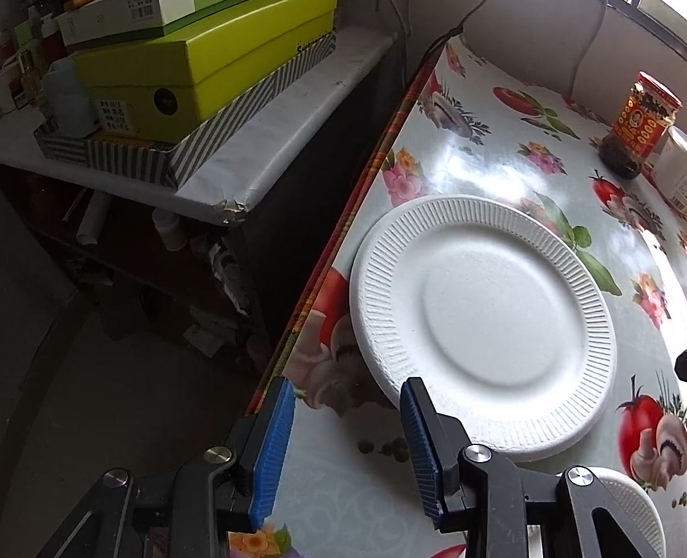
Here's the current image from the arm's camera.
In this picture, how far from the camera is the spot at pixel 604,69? 15.2 inches.
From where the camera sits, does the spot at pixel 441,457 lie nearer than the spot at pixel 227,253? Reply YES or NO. YES.
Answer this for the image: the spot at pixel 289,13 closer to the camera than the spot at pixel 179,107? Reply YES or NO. NO.
